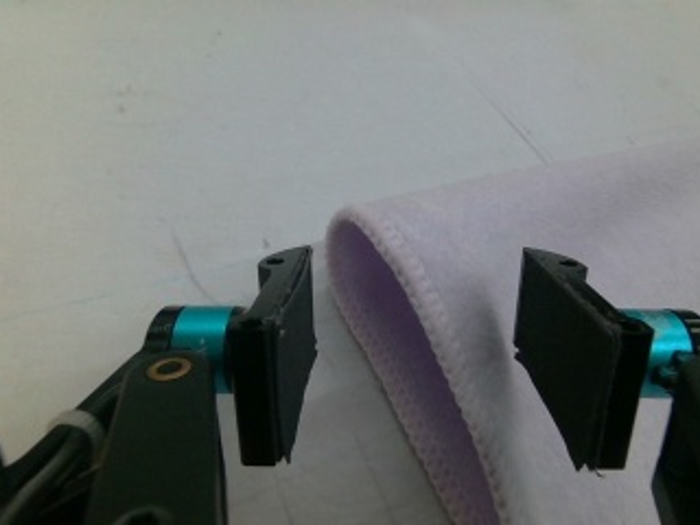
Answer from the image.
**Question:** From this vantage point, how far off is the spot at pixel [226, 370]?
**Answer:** I'd say 2.9 in.

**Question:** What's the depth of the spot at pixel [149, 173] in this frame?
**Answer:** Maybe 5.7 in.

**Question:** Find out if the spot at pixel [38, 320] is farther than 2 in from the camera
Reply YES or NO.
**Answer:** YES

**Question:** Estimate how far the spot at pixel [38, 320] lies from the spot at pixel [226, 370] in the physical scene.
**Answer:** Around 2.5 in, point to point.

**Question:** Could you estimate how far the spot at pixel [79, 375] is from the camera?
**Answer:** Roughly 4.2 in.

